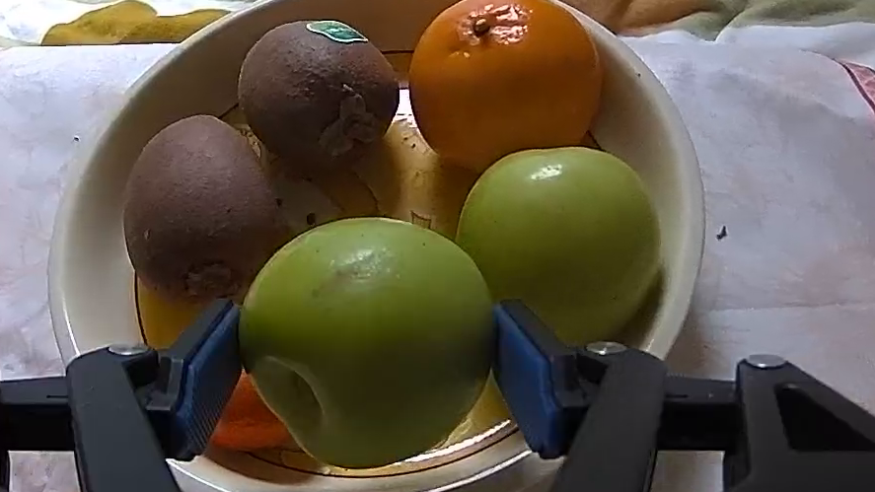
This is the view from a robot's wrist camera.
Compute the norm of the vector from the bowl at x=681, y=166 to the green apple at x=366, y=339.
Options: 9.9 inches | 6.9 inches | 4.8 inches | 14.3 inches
4.8 inches
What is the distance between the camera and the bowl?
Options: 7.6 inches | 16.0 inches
7.6 inches
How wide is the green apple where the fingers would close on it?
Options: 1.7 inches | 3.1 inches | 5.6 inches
1.7 inches
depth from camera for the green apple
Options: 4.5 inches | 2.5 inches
4.5 inches
